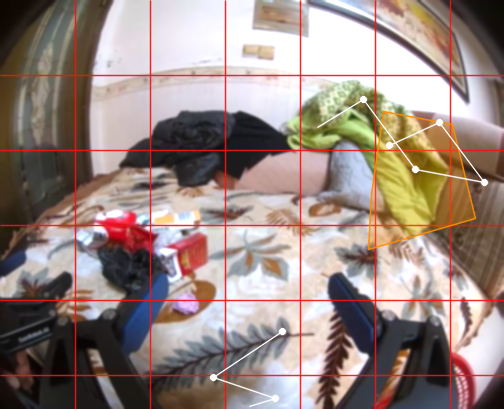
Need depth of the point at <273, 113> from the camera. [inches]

35.8 in.

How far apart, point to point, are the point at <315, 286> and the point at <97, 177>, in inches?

35.4 in.

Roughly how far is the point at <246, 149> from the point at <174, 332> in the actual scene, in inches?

27.3 in.

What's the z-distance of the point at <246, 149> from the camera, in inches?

29.4 in.

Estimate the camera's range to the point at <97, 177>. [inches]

25.4 in.

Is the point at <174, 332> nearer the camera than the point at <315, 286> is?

Yes.

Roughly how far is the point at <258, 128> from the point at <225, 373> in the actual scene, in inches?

35.1 in.

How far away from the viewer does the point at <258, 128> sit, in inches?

32.7 in.

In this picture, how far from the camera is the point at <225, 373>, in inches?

6.4 in.

